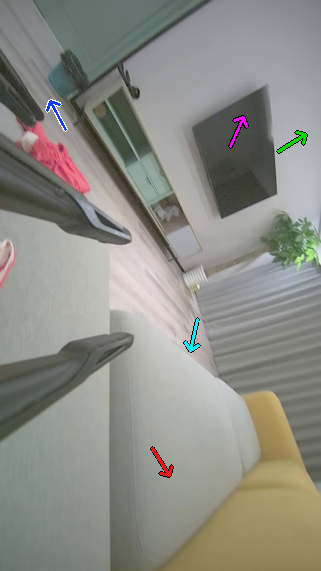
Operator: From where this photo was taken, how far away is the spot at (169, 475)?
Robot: Roughly 0.47 m
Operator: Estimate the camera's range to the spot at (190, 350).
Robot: Roughly 2.44 m
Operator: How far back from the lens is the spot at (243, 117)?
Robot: Roughly 2.03 m
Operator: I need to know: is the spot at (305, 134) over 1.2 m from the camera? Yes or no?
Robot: Yes
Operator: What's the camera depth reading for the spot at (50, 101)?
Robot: Roughly 1.54 m
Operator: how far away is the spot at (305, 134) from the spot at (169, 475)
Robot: Roughly 3.20 m
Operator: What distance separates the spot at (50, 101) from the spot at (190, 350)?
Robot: Roughly 2.54 m
